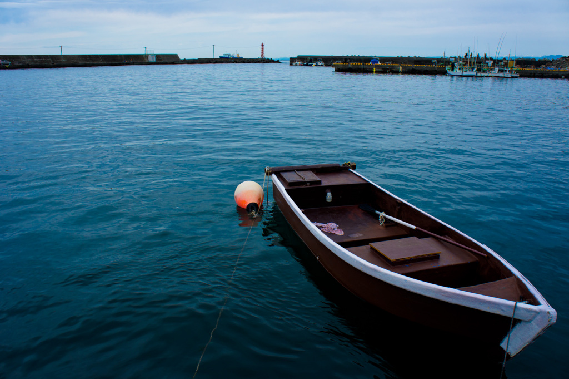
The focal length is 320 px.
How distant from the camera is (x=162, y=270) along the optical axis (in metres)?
7.27

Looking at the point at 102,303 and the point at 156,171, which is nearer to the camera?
the point at 102,303

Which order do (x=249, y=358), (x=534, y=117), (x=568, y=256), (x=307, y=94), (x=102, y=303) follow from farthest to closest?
(x=307, y=94) > (x=534, y=117) > (x=568, y=256) > (x=102, y=303) > (x=249, y=358)

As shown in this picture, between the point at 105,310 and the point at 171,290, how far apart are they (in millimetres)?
1200

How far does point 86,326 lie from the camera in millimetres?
5730

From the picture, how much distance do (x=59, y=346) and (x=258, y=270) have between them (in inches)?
151

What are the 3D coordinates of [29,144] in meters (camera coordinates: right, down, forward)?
(-13.50, -2.38, 17.14)

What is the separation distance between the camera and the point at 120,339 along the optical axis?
18.0 ft

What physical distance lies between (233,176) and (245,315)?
7.96 meters

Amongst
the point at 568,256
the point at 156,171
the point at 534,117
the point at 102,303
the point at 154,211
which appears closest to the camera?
the point at 102,303

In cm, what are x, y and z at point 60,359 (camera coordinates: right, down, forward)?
(-353, 268, 511)

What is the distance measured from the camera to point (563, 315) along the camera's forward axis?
6180 mm

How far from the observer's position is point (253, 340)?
5539 millimetres

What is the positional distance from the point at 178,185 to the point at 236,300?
269 inches

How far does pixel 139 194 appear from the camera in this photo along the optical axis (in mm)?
11188

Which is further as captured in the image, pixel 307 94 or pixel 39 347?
pixel 307 94

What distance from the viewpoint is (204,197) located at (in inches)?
445

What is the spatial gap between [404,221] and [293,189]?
304 centimetres

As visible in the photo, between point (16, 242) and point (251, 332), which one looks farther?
point (16, 242)

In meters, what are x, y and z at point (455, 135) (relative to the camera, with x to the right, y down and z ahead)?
(10.77, -3.40, 20.44)

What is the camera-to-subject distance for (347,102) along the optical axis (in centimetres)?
3481

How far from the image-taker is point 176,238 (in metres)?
8.57

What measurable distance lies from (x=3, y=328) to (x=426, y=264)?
753cm
